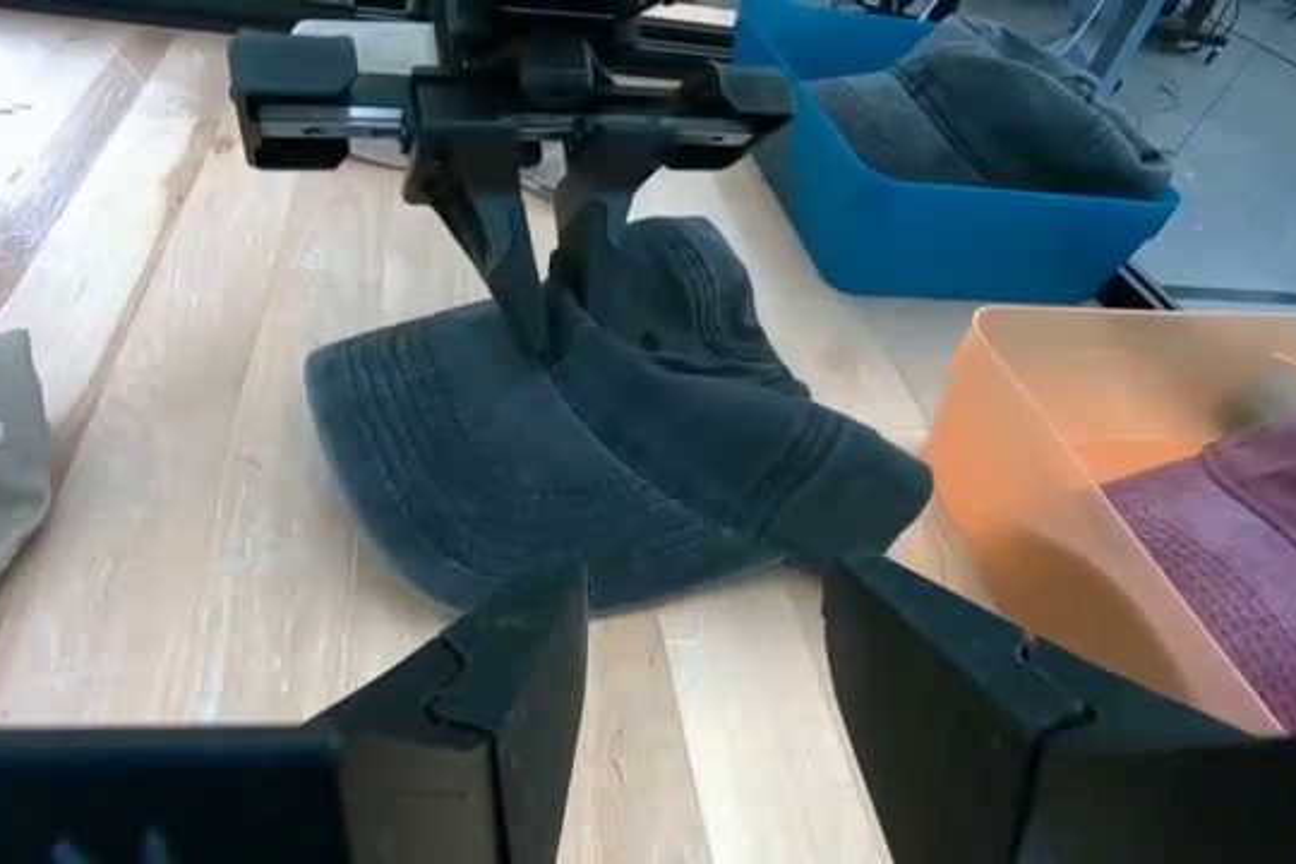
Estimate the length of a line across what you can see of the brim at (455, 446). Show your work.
True size ≈ 13.3 cm
Endpoints: (337, 344), (636, 603)
Apparent size = √((636 - 337)² + (603 - 344)²) = 396 px
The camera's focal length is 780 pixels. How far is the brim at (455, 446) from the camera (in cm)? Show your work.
Depth = focal length × true size / apparent size = 780 × 13.3 / 396 = 26.2 cm
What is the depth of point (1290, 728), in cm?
20.5
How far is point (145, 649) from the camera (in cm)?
21.5
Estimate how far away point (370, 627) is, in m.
0.231
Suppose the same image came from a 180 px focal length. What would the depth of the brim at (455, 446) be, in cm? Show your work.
Depth = focal length × true size / apparent size = 180 × 13.3 / 396 = 6.0 cm
